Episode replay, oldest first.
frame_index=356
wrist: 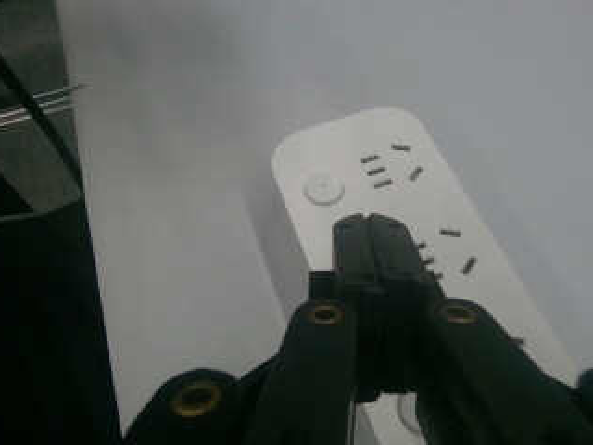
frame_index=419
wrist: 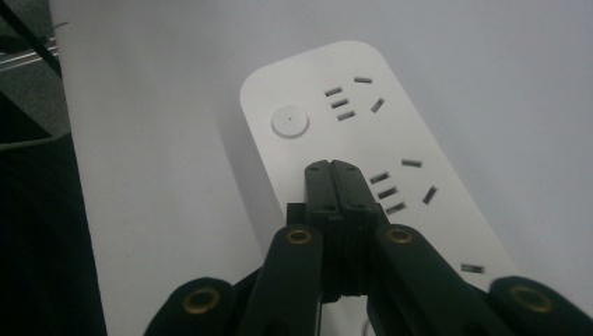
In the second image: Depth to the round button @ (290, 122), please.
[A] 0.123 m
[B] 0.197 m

A

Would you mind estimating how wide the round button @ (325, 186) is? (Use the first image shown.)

0.015 m

